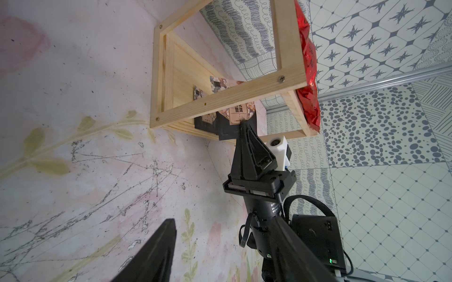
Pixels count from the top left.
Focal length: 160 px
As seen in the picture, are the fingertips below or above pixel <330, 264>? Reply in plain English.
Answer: In the picture, the fingertips are above pixel <330, 264>.
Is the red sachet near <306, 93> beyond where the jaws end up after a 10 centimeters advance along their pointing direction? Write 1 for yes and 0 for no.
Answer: 1
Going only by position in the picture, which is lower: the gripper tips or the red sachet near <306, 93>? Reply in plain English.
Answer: The gripper tips are lower in the picture.
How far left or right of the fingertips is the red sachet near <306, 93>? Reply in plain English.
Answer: The sideways correction needed to align the end effector with the red sachet near <306, 93> is 13.5 centimeters to the right.
